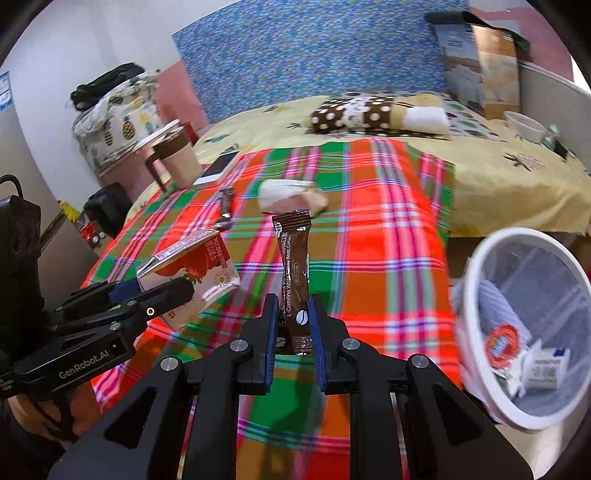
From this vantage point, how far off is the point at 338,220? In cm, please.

26.1cm

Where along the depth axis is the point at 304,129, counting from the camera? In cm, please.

79.9cm

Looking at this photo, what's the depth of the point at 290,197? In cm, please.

27.0cm

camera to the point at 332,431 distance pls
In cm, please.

11.5cm

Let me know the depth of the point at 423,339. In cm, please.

14.2cm

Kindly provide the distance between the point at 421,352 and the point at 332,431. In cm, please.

8.7cm

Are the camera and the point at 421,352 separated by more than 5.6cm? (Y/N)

Y

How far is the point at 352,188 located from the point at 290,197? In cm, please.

9.0cm

